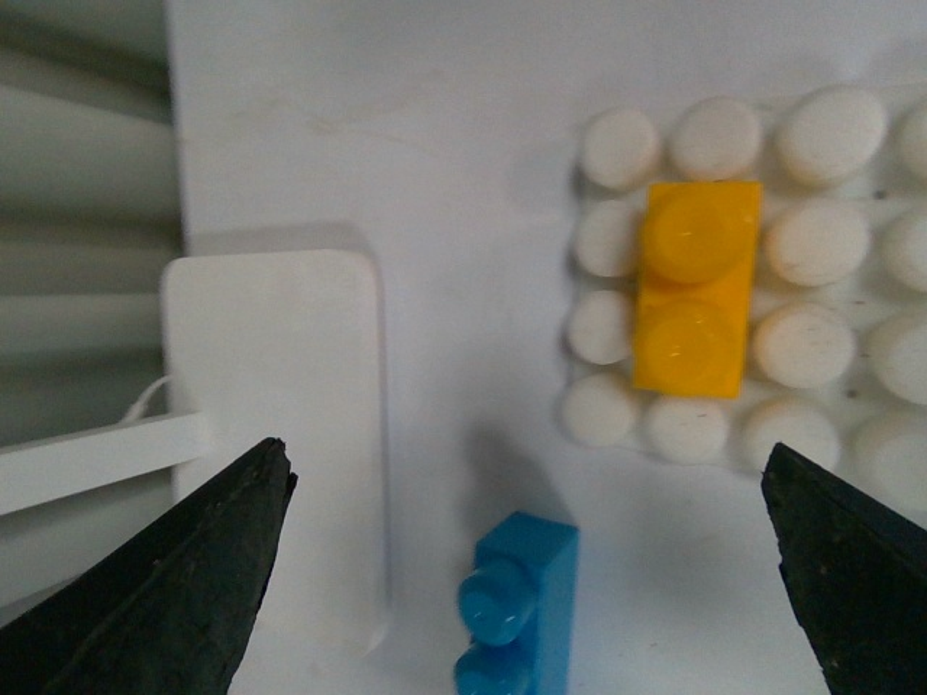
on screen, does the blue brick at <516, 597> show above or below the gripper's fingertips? Below.
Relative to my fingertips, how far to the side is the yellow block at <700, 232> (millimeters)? Right 69 mm.
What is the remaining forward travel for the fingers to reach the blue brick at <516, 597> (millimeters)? 70 mm.
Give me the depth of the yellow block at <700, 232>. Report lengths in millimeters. 193 mm.
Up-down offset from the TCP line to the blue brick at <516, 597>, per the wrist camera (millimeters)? Down 129 mm.
